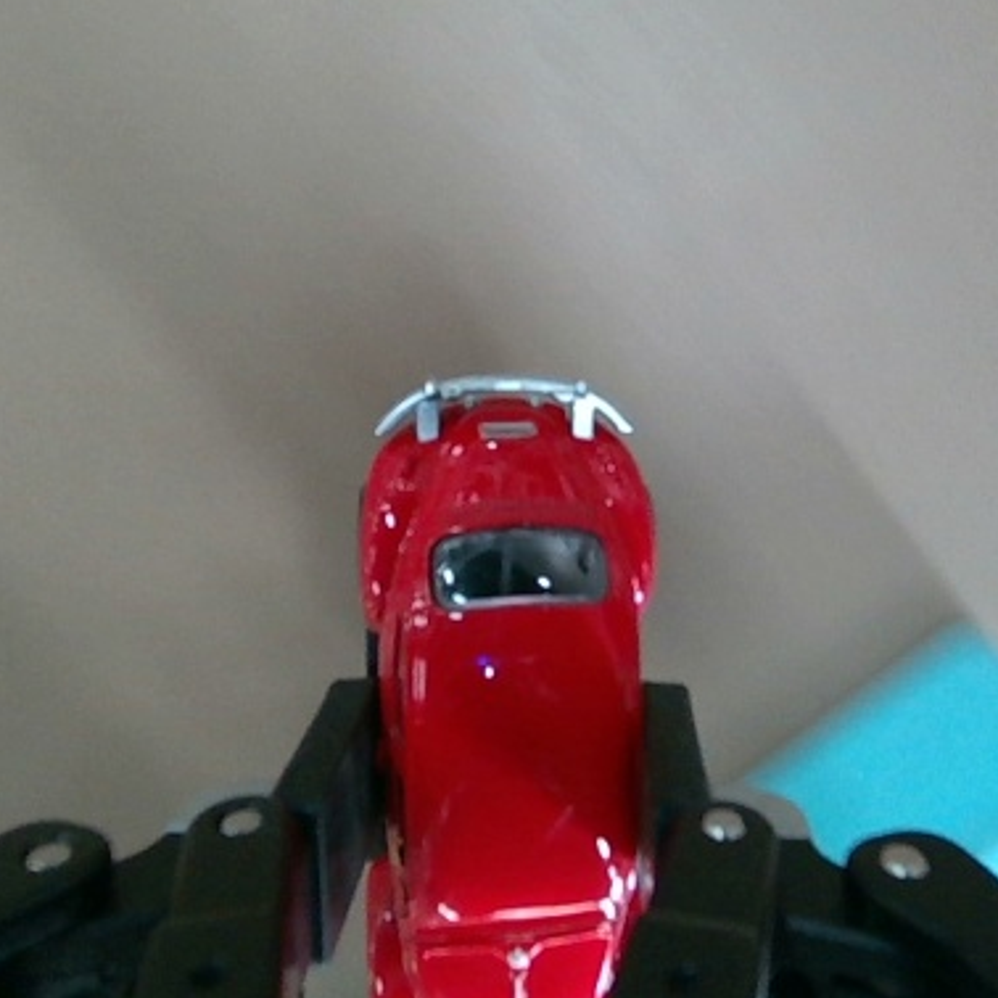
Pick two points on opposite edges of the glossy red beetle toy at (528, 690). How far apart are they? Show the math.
Real size ~ 3.7 cm
Edges: (381, 690), (640, 690)
Apparent size = 640 - 381 = 259 px
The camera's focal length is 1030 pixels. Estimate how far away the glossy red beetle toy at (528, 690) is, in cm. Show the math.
Distance from the camera = focal length * real size / apparent size = 1030 * 3.7 / 259 = 14.7 cm
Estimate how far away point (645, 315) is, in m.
0.31
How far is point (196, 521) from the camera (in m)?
0.32
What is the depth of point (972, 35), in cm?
30.2
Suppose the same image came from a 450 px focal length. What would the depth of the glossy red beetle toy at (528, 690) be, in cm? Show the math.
Distance from the camera = focal length * real size / apparent size = 450 * 3.7 / 259 = 6.4 cm
